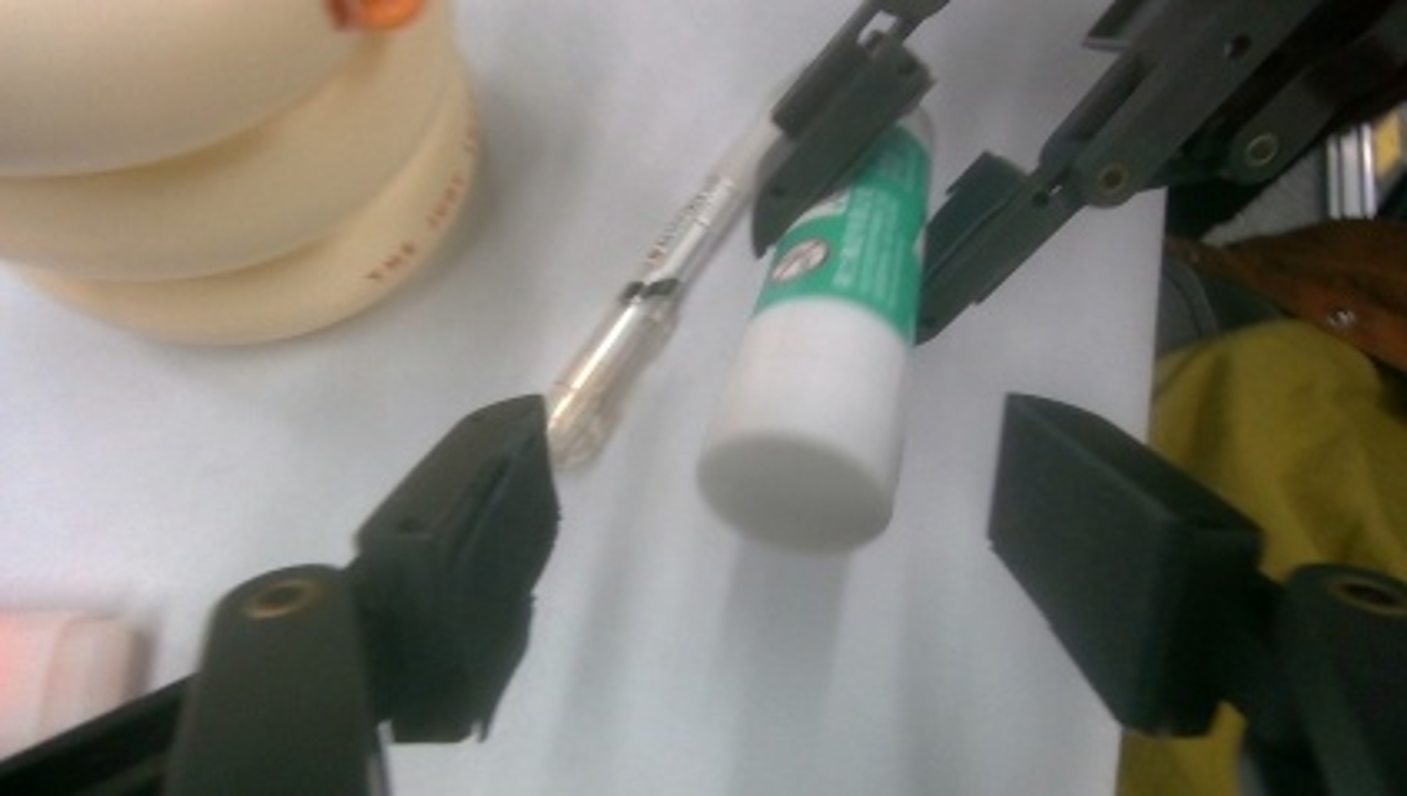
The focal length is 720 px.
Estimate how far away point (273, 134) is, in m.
0.112
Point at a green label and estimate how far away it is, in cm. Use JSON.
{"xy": [847, 250], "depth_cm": 11.3}
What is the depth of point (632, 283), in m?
0.184
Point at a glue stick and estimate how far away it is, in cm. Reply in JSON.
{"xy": [798, 462], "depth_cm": 9.8}
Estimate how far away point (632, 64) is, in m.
0.202
